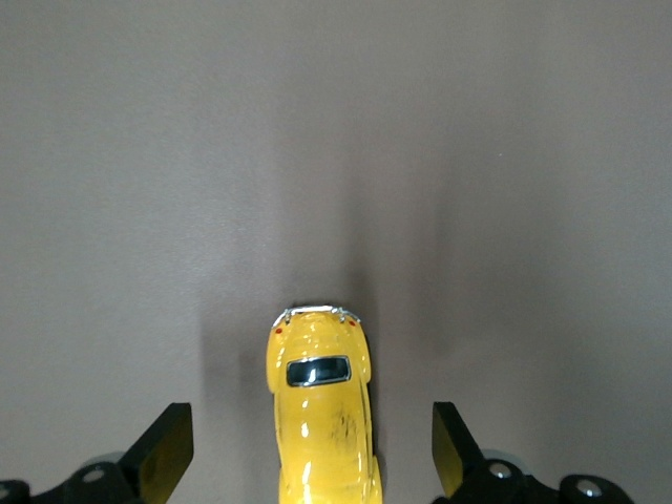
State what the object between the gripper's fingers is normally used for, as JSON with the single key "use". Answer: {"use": "playing with or displaying as a toy"}
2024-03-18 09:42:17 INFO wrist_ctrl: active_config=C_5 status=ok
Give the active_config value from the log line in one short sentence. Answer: The active_config value is C_5.
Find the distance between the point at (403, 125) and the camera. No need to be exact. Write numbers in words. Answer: Seven inches
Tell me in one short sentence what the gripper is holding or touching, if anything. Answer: The gripper isn't holding or touching anything, as its jaws are open.
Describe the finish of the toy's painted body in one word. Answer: Glossy
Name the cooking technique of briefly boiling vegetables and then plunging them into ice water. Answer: Blanching
